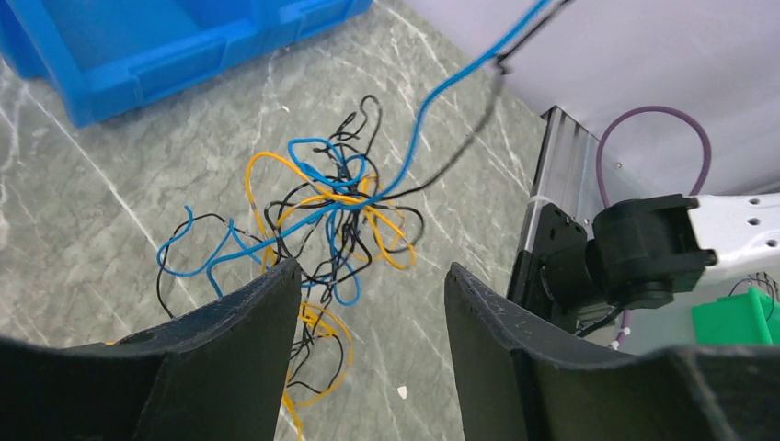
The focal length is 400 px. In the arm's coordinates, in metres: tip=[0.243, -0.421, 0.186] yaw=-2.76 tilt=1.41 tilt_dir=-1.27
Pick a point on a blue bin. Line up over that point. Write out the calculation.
Blue bin: pixel (120, 43)
Spot straight below the gripper: (272, 348)
Gap right in the image ≈ -0.155 m
Gap up in the image ≈ 0.212 m
Image right, in the arm's axes = (cos(yaw), sin(yaw)) = (cos(-2.76), sin(-2.76)) = (-0.928, -0.372)
Image up, in the arm's axes = (-sin(yaw), cos(yaw)) = (0.372, -0.928)
Move = gap right * image right + gap up * image up = -0.155 * (-0.928, -0.372) + 0.212 * (0.372, -0.928) = (0.223, -0.139) m
Goal = tip + move = (0.243, -0.421) + (0.223, -0.139) = (0.466, -0.560) m
Length of the move = sqrt(0.223^2 + (-0.139)^2) = 0.263 m
Already lined up (within 0.02 m)? 0.263 >= 0.02, so no
